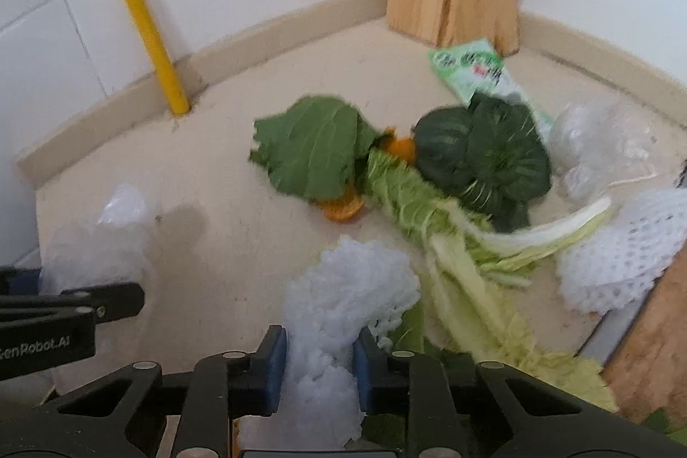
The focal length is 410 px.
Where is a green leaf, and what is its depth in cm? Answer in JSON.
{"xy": [311, 145], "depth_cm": 28.0}
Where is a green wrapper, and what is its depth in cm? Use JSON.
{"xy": [476, 74], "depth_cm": 34.6}
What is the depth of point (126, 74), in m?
0.381
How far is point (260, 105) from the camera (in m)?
0.385
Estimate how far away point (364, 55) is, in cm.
42.8
